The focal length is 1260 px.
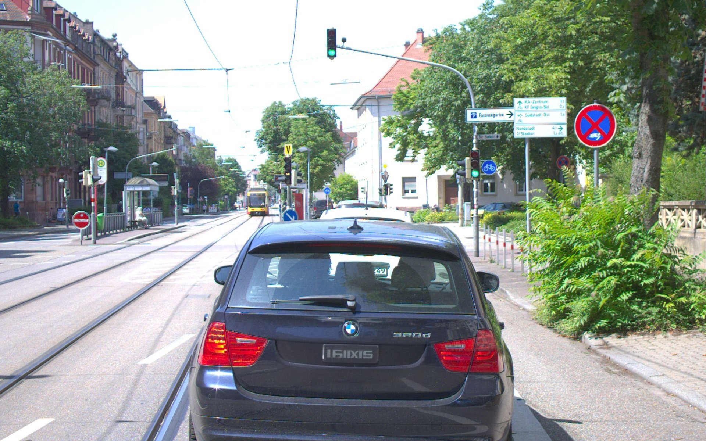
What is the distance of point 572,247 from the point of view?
16.1 m

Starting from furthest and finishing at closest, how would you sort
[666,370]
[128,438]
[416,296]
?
[666,370] → [128,438] → [416,296]

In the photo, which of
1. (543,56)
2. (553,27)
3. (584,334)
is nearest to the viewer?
(584,334)

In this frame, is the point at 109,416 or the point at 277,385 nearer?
the point at 277,385

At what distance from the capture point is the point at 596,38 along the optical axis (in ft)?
138

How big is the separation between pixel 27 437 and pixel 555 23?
36.5 m

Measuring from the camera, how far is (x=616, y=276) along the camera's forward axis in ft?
49.6

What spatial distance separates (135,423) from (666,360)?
21.0 feet

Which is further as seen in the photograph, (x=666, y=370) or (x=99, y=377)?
(x=666, y=370)

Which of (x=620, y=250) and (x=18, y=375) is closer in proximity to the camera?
(x=18, y=375)

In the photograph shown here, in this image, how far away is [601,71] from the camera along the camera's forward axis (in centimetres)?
4359

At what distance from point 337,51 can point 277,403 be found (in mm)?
29946

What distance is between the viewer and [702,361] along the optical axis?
12.7m

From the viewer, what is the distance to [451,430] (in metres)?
6.03

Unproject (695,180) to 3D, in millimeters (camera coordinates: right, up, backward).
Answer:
(6957, 701, -25420)

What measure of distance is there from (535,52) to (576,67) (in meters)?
1.93

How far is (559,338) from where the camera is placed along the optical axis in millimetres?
15208

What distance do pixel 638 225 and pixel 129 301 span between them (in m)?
8.13

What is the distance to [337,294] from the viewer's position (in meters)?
7.98

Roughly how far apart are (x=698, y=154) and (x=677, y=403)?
13791 millimetres

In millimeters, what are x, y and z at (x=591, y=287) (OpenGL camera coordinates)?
(2847, -839, -14885)

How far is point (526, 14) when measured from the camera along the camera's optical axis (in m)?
53.8

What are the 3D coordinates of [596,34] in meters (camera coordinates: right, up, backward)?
(8.25, 6.06, -42.33)
